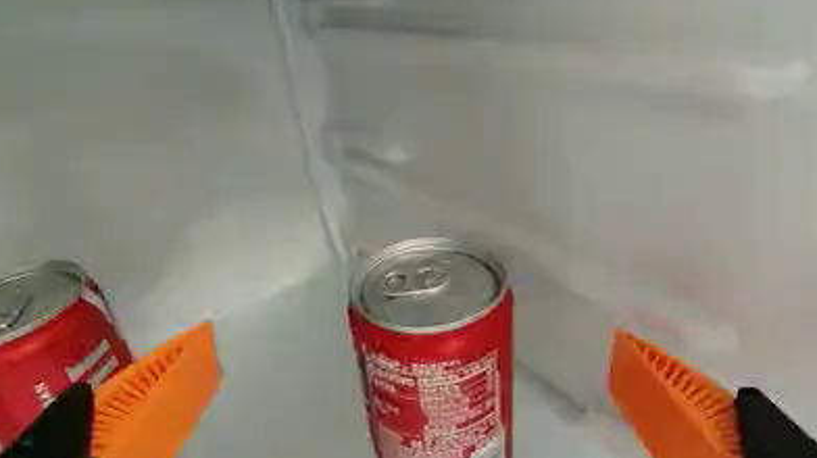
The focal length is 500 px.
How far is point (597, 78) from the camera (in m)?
0.169
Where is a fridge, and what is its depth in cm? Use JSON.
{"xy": [661, 3], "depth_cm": 14.4}
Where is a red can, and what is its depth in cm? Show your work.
Pixel: (430, 298)
Edge pixels: (363, 384), (511, 384)
Span in pixels = 511 − 363 = 148 px
Actual span ≈ 5.0 cm
Distance from the camera = focal length × actual span / span in pixels = 500 × 5.0 / 148 = 16.9 cm
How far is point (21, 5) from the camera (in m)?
0.243
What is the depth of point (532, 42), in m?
0.185
